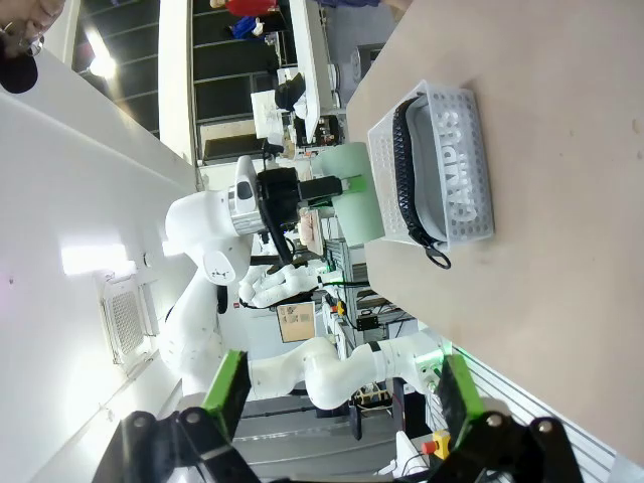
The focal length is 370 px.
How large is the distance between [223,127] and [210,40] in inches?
54.49

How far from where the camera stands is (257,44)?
15.748ft

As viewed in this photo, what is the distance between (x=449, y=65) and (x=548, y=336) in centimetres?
40.6

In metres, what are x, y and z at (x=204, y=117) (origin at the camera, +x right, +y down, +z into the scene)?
(-1.645, -2.020, 5.029)

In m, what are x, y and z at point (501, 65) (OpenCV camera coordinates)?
(0.214, -0.216, 0.346)

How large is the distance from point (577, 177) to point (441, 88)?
201mm

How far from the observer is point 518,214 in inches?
15.83

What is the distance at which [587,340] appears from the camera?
303mm

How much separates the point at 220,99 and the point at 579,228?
5.468m

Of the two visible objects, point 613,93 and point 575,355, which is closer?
point 613,93

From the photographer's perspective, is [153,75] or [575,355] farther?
[153,75]

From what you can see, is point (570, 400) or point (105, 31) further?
point (105, 31)

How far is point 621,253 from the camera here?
24.2 cm

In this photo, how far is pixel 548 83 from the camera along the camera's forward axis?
0.278 metres

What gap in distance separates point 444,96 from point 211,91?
5321 millimetres

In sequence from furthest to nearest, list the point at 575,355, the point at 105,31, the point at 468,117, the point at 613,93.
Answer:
the point at 105,31 > the point at 468,117 > the point at 575,355 > the point at 613,93

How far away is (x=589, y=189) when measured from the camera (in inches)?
10.52

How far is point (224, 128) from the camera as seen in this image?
202.49 inches

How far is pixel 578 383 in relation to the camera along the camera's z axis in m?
0.319

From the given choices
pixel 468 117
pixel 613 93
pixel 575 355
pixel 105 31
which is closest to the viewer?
pixel 613 93

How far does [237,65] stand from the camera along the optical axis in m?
4.870

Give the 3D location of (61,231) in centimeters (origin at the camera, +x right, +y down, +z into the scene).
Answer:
(-204.2, -17.2, 246.0)

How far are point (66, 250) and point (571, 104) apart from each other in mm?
3178
